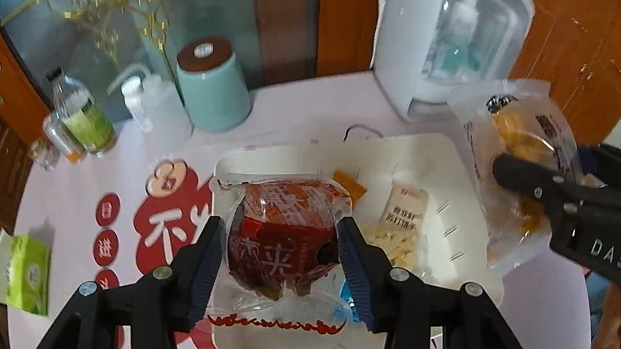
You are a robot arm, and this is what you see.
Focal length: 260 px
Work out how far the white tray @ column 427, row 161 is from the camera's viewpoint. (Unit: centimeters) 34.3 centimeters.
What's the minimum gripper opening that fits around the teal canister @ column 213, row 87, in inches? I'd say 3.9 inches.
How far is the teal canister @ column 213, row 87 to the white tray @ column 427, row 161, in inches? 13.1 inches or so.
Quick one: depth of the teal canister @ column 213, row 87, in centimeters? Close to 36.8 centimeters.
